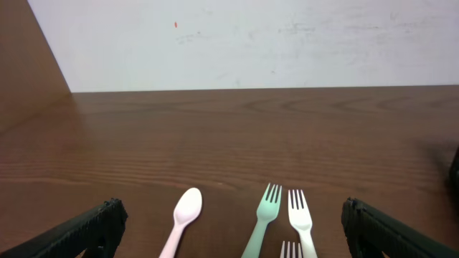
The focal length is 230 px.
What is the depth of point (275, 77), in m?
0.58
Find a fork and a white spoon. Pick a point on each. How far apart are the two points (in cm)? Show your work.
Fork: pixel (300, 218), depth: about 27.4 cm
White spoon: pixel (187, 211), depth: about 29.1 cm
Gap across the image: about 13.6 cm
Depth gap = 29.1 - 27.4 = 1.7 cm
Distance = sqrt(gap across the image^2 + depth gap^2) = sqrt(13.6^2 + 1.7^2) = 13.7 cm
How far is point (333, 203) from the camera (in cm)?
29.5
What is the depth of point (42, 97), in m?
0.59
